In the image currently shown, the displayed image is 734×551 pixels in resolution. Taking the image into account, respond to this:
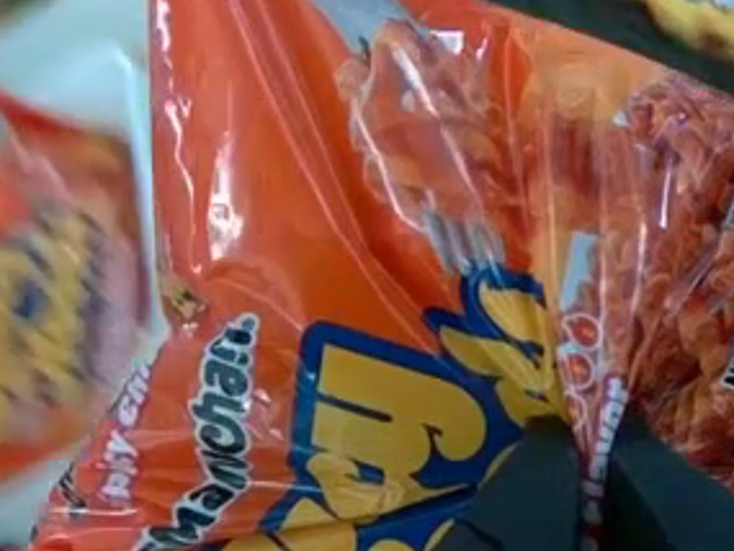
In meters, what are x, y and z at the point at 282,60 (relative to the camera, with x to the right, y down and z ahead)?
(-0.011, -0.029, 0.119)

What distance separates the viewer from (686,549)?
66 millimetres

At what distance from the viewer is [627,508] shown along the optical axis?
0.081 meters

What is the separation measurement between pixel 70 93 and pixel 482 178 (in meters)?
0.276

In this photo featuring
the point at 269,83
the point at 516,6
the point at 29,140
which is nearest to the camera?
the point at 269,83

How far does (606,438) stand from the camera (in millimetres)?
92

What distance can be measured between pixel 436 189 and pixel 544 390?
0.097ft

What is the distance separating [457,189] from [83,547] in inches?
2.69

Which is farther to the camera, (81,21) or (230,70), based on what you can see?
(81,21)

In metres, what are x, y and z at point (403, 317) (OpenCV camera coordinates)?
(0.005, 0.006, 0.108)

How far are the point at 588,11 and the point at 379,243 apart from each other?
186 mm

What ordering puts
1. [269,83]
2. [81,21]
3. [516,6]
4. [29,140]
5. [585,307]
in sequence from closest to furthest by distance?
[585,307] → [269,83] → [516,6] → [29,140] → [81,21]

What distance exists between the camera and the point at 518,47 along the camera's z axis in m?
0.117

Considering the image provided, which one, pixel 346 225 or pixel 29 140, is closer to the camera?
pixel 346 225

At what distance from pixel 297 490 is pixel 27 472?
0.244 meters

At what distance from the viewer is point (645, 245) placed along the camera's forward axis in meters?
0.100

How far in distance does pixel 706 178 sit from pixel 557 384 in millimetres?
35

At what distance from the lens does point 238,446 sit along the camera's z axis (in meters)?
0.111

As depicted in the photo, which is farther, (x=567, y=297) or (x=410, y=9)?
(x=410, y=9)

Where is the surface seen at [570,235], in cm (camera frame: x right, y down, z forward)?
(2.5, -0.5, 10.1)

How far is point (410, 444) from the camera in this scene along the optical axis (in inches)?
4.16

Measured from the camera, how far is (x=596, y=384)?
9.4cm

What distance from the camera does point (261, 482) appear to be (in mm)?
110
